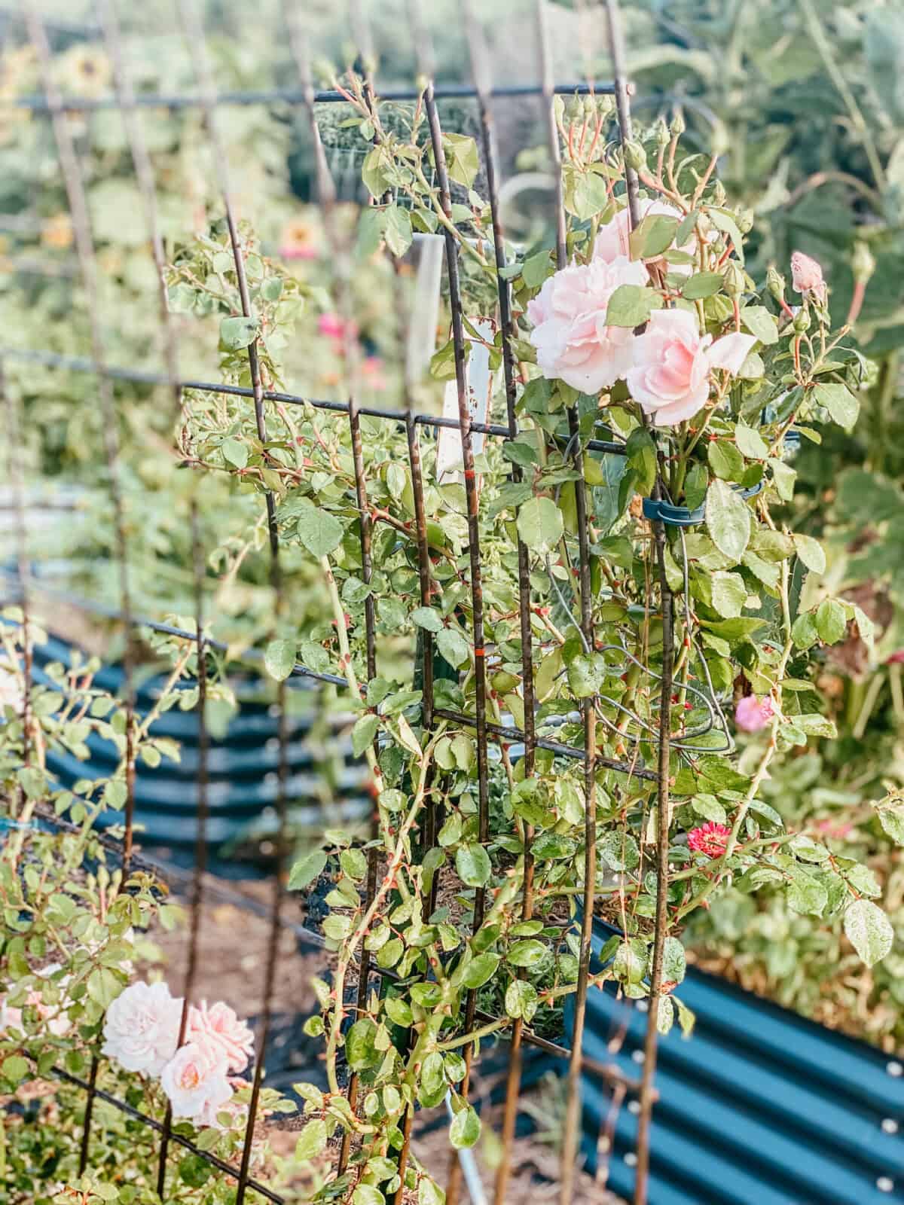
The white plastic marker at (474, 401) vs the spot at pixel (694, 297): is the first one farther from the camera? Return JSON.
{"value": true}
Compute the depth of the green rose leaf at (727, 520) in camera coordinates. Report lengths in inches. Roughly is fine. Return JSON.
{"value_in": 42}
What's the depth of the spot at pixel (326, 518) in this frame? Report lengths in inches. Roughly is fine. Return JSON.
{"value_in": 47}
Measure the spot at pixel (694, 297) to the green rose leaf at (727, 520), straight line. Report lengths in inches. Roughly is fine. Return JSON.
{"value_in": 5}
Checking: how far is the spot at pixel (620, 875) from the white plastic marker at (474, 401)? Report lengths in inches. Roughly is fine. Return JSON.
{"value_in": 13}
